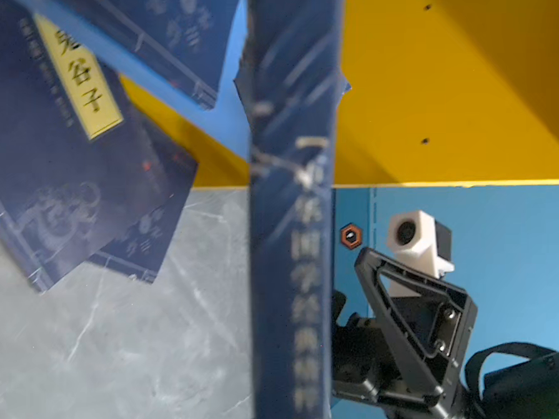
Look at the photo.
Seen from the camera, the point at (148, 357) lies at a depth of 17.3in.
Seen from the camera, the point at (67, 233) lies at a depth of 13.0in.
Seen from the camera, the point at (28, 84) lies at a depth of 11.3in.
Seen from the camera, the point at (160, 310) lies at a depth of 18.0in.
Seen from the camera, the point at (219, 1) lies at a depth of 10.4in.
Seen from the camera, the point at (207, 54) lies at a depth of 10.3in.
